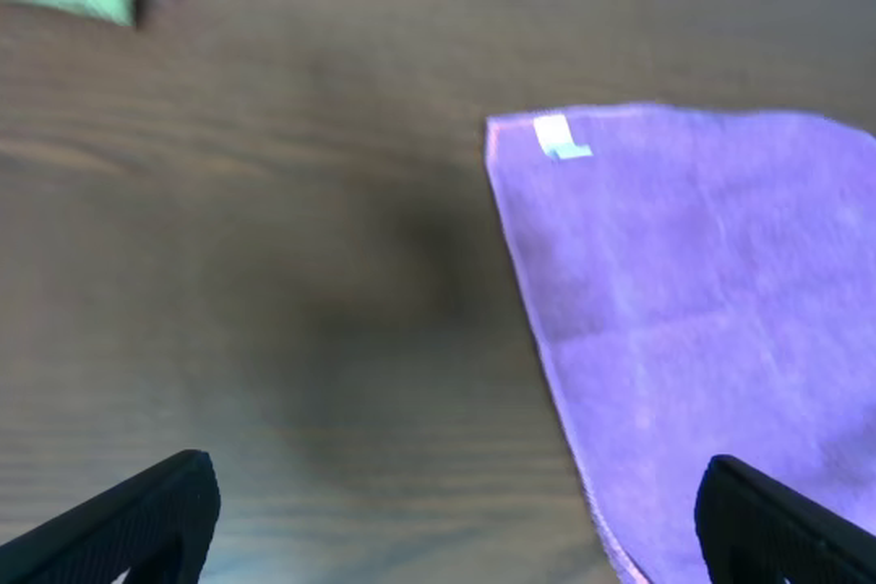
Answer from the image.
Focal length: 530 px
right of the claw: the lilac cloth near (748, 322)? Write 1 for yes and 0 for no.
1
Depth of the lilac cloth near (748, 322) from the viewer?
Around 30.5 cm.
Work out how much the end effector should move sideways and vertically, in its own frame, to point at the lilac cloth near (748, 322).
Right 17.3 cm, down 7.7 cm.
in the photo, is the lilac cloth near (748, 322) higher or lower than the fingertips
Higher.
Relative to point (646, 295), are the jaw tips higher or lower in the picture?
Lower.
